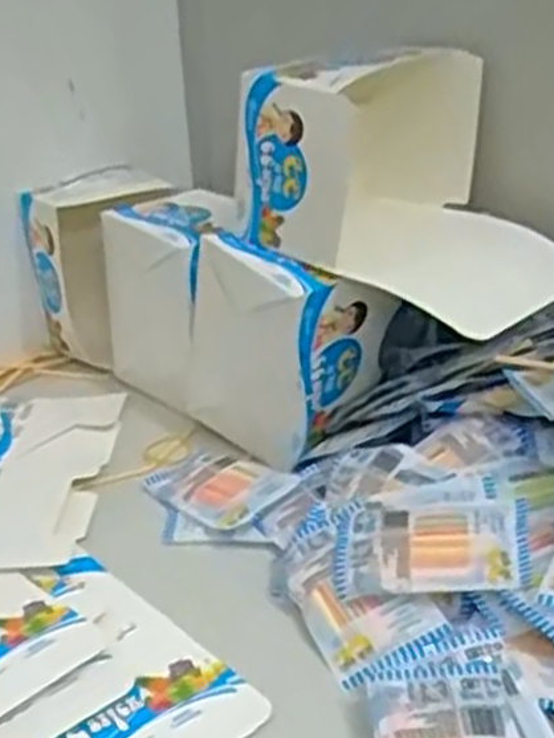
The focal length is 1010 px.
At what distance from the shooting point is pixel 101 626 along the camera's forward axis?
554mm

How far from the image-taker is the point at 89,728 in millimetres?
491

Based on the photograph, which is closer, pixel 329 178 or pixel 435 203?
pixel 329 178

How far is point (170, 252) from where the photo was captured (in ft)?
2.39

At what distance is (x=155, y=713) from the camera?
1.648 feet

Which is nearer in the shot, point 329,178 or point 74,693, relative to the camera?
point 74,693

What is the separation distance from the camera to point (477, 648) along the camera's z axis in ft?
1.65

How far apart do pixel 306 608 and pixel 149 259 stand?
309mm

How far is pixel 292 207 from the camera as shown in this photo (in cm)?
66.3

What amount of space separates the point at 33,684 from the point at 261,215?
0.33 meters

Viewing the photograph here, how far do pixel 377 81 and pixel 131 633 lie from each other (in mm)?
432

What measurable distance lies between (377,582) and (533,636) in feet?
0.28

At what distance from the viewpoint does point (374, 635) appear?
0.53 metres

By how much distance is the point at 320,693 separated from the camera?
507 millimetres

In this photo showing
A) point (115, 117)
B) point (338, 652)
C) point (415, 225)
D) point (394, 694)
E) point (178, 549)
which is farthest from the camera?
point (115, 117)

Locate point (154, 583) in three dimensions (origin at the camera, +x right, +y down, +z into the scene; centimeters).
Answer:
(-7.7, 13.4, 62.1)

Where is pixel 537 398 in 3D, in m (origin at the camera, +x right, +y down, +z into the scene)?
(0.152, 0.018, 0.604)

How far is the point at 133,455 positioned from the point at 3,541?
0.14m

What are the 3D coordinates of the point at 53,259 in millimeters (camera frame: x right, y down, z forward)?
(-184, -90, 839)

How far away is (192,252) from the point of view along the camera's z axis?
28.31 inches

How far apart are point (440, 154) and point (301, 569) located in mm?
333

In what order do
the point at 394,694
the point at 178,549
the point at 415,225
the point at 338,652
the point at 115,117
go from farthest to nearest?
the point at 115,117
the point at 415,225
the point at 178,549
the point at 338,652
the point at 394,694
